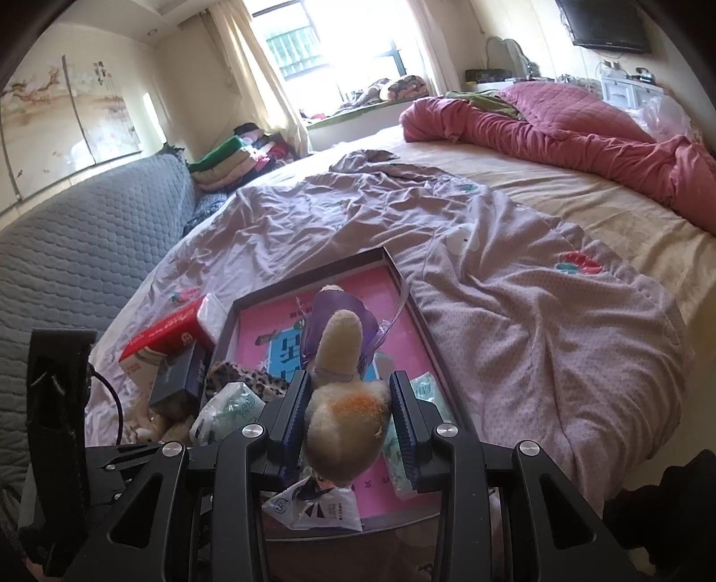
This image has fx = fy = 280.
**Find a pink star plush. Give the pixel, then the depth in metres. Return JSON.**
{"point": null, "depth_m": null}

